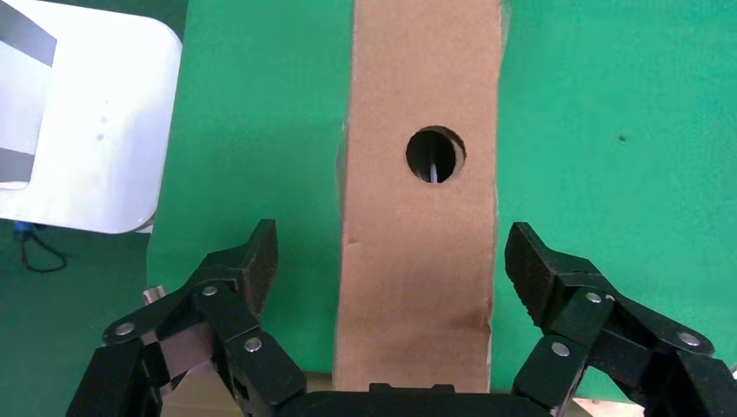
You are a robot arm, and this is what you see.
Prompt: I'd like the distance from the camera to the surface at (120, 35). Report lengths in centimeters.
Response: approx. 42.2 centimeters

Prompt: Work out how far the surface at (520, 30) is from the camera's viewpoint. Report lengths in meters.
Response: approx. 0.390 meters

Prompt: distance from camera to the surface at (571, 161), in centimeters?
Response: approx. 38.0 centimeters

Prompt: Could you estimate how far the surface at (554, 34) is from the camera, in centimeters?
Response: approx. 38.8 centimeters

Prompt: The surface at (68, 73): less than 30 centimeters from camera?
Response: no

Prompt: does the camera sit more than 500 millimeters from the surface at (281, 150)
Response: no

